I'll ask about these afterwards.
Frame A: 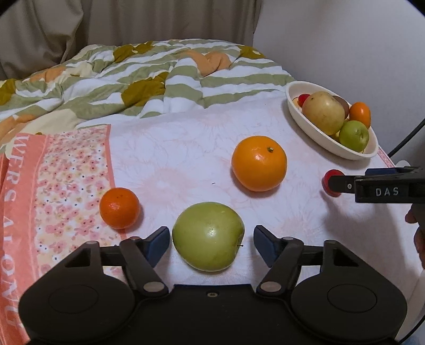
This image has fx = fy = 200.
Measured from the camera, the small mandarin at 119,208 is 150 mm away.
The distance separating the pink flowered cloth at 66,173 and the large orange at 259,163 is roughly 216 mm.
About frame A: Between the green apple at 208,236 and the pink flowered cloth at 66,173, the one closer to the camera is the green apple.
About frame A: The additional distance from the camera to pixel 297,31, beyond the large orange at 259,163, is 593 mm.
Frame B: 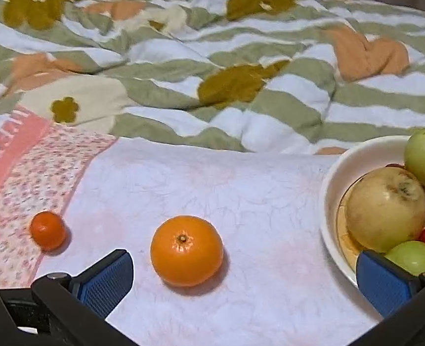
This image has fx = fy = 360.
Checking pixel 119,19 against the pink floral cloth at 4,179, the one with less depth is the pink floral cloth at 4,179.
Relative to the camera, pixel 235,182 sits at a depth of 373 mm.
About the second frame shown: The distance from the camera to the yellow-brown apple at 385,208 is 260 mm.
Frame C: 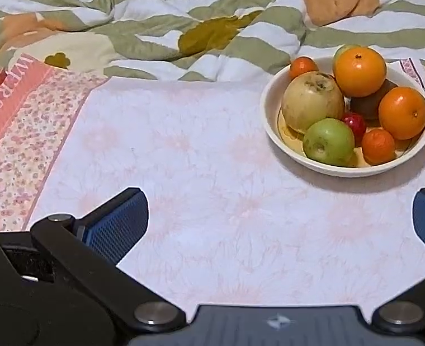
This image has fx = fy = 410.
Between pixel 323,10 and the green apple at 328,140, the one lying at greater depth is pixel 323,10.
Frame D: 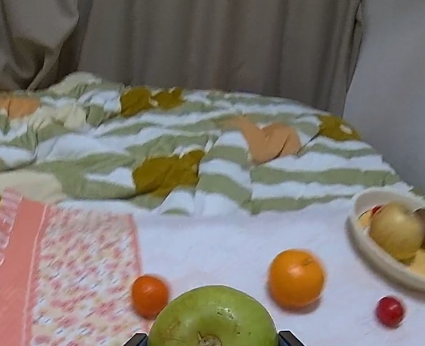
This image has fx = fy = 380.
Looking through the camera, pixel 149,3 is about 1336 mm away.
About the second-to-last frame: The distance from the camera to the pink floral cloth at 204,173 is 460 mm.
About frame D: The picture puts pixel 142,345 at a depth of 125 mm.
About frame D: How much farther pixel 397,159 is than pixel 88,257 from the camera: 888 mm.
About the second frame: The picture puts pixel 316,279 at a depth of 290 mm.
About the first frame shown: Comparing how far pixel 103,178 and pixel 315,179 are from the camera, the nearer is pixel 103,178.
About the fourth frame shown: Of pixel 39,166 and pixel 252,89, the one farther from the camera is pixel 252,89.
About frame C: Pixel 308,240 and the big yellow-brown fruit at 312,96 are 152 mm apart.
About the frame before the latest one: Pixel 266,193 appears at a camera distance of 434 mm.
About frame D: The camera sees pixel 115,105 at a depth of 1156 mm.
